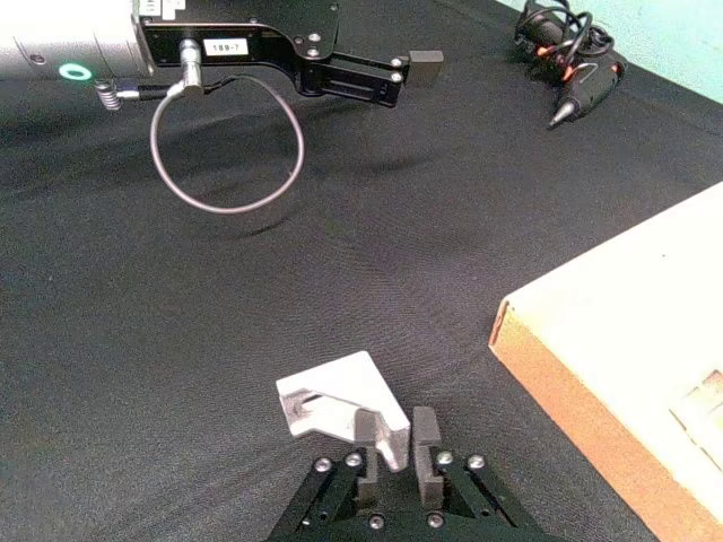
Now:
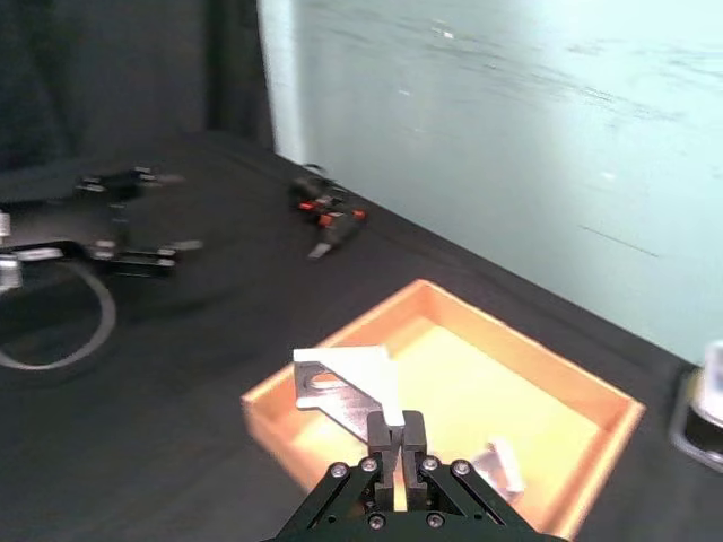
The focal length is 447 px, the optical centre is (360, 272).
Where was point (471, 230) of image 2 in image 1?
out of view
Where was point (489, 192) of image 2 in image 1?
out of view
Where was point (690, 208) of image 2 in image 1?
out of view
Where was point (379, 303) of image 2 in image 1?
[654, 194]
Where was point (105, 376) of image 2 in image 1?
[288, 235]
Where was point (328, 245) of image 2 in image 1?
[574, 105]
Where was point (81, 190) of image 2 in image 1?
out of view
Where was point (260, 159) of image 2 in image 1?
out of view
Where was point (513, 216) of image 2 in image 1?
out of view
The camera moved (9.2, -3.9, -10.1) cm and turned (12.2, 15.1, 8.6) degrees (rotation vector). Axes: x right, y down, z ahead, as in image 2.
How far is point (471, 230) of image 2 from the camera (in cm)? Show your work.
Match in image 1: out of view, so can't triangulate
Estimated depth ≈ 87.4 cm
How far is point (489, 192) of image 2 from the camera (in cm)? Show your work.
Match in image 1: out of view, so can't triangulate
Estimated depth ≈ 80.7 cm
